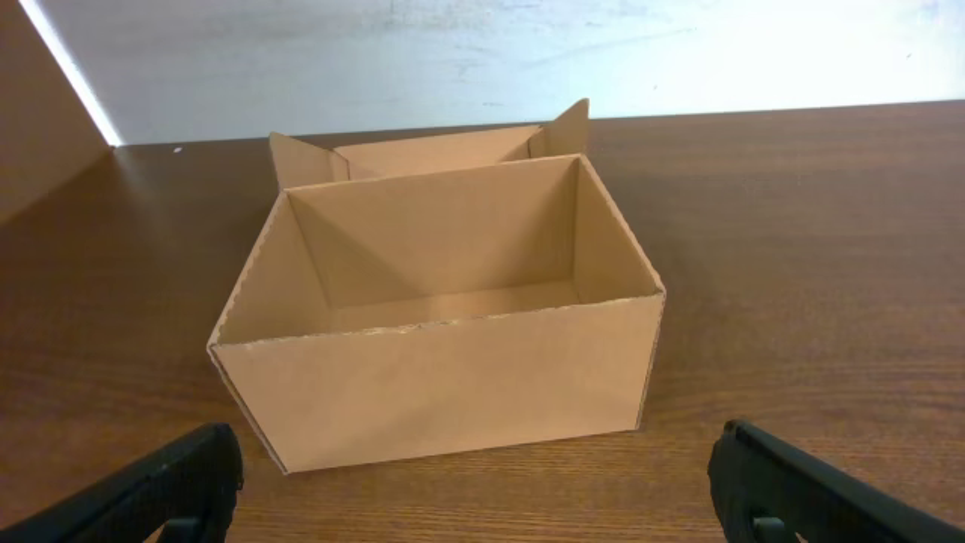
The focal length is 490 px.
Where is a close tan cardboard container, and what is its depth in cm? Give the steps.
Location: (438, 329)
Endpoints: (226, 306), (663, 287)
Size in pixels = sqrt((663 - 226)^2 + (306 - 287)^2) = 437 px
Physical size: about 19.5 cm
Distance from the camera = focal length * physical size / size in pixels = 490 * 19.5 / 437 = 21.9 cm
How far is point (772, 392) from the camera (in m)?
0.28
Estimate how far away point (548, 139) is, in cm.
42.0
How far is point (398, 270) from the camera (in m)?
0.35
